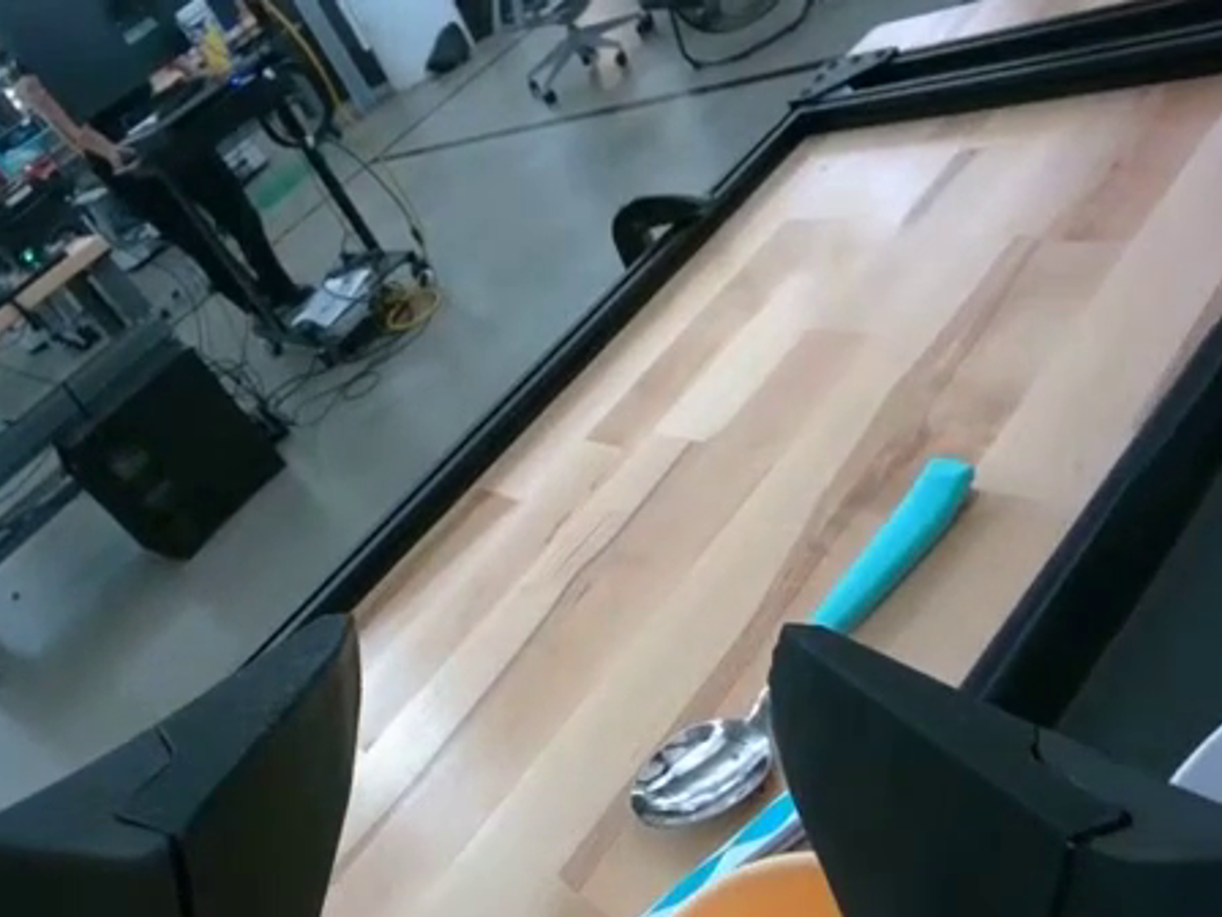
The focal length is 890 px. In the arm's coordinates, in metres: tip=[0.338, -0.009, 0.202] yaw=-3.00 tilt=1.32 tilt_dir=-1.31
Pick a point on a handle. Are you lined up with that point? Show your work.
Handle: pixel (934, 500)
Where the gripper would land if lowered vertically: below the image
Offset right in the image ~ 0.101 m
Offset up in the image ~ 0.207 m
Image right, in the arm's axes = (cos(yaw), sin(yaw)) = (cos(-3.00), sin(-3.00)) = (-0.990, -0.141)
Image up, in the arm's axes = (-sin(yaw), cos(yaw)) = (0.141, -0.990)
Move = offset right * image right + offset up * image up = 0.101 * (-0.990, -0.141) + 0.207 * (0.141, -0.990) = (-0.071, -0.219) m
New position = tip + move = (0.338, -0.009) + (-0.071, -0.219) = (0.267, -0.228) m
Length of the move = sqrt((-0.071)**2 + (-0.219)**2) = 0.230 m
Lined up (within 0.02 m)? 0.230 >= 0.02, so no
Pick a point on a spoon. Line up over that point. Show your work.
Spoon: pixel (705, 773)
Where the gripper would land if lowered vertically: below the image
Offset right in the image ~ -0.013 m
Offset up in the image ~ 0.119 m
Image right, in the arm's axes = (cos(yaw), sin(yaw)) = (cos(-3.00), sin(-3.00)) = (-0.990, -0.141)
Image up, in the arm's axes = (-sin(yaw), cos(yaw)) = (0.141, -0.990)
Move = offset right * image right + offset up * image up = -0.013 * (-0.990, -0.141) + 0.119 * (0.141, -0.990) = (0.030, -0.116) m
New position = tip + move = (0.338, -0.009) + (0.030, -0.116) = (0.368, -0.125) m
Length of the move = sqrt(0.030**2 + (-0.116)**2) = 0.120 m
Lined up to begin with (within 0.02 m)? 0.120 >= 0.02, so no
